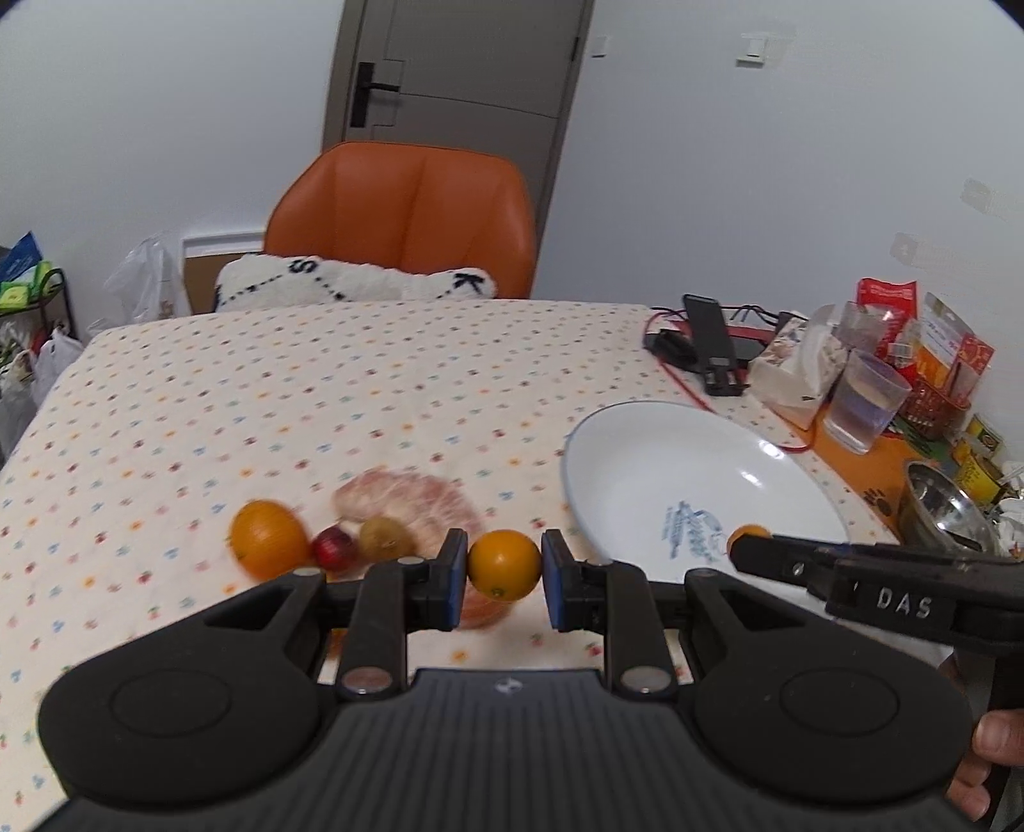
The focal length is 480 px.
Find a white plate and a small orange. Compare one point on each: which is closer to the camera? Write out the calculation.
White plate: pixel (659, 480), depth: about 32.3 cm
Small orange: pixel (503, 567), depth: about 13.8 cm
Comparison: 13.8 < 32.3
Answer: small orange
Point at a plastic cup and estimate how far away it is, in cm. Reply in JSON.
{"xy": [872, 391], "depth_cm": 40.8}
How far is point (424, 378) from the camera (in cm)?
38.9
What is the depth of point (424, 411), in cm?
35.2
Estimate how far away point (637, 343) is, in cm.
53.8
